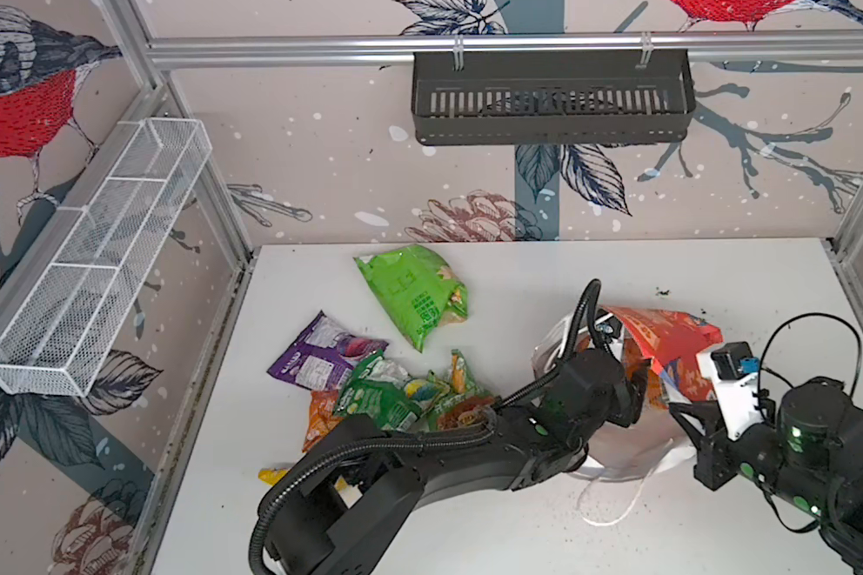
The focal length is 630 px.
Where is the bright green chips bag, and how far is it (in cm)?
(424, 292), 106.4 cm
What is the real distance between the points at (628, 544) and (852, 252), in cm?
77.0
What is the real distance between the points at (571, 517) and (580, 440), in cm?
23.0
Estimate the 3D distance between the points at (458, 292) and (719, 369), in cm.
56.2
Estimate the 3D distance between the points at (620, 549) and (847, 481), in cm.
41.0
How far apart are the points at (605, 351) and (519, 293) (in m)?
0.40
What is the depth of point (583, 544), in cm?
86.7
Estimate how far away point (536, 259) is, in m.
1.24
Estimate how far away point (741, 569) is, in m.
0.85
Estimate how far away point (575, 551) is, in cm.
86.5
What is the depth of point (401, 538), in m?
0.51
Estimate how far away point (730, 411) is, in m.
0.63
